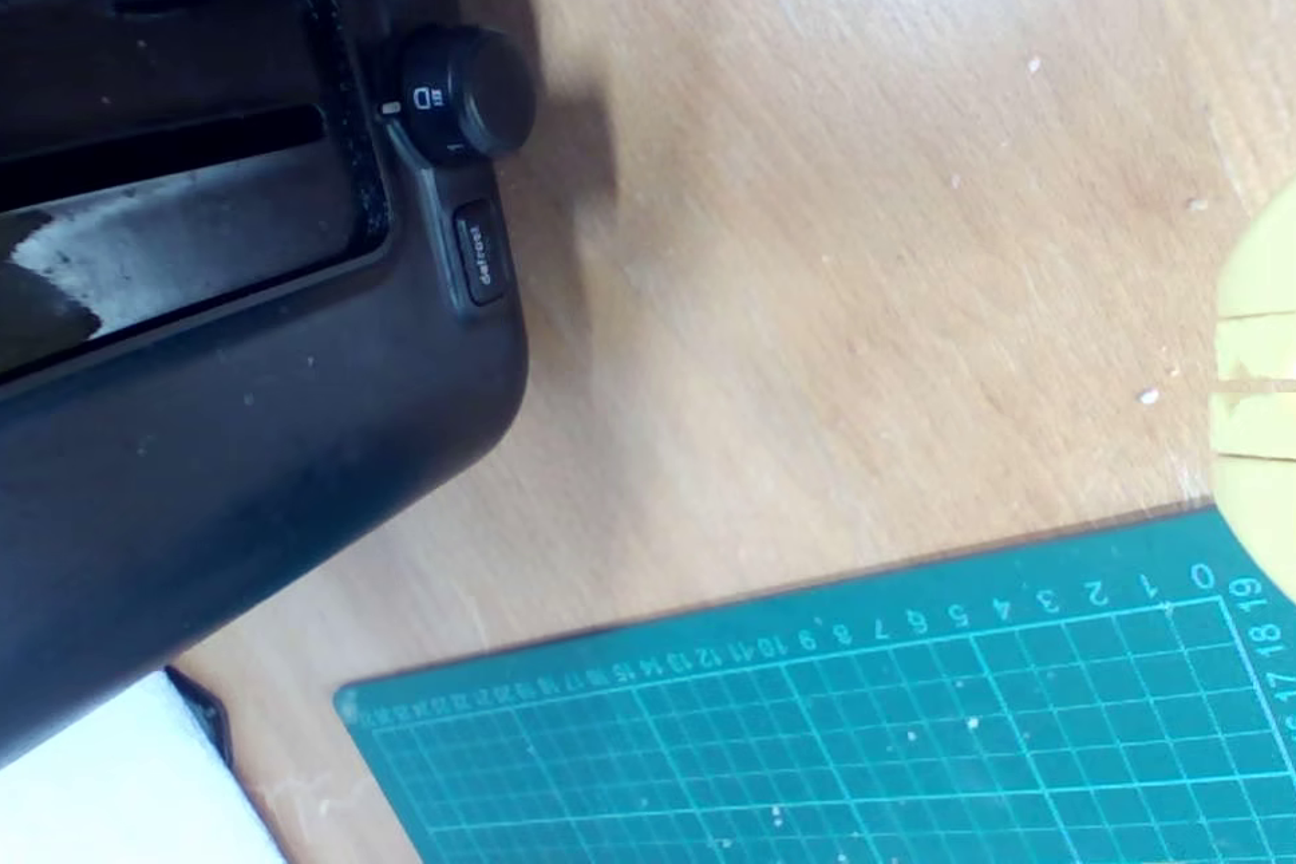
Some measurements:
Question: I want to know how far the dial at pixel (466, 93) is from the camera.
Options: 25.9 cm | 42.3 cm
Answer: 25.9 cm

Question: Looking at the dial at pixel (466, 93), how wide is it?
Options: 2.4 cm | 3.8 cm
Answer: 3.8 cm

